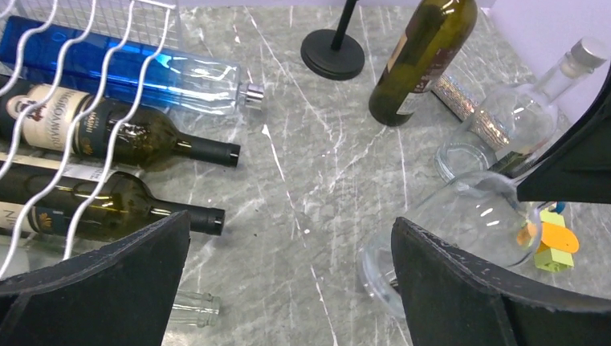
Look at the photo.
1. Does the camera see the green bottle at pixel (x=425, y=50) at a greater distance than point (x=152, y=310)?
yes
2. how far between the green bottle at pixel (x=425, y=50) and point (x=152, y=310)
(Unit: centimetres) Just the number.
43.9
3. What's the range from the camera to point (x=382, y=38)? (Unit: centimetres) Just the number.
68.6
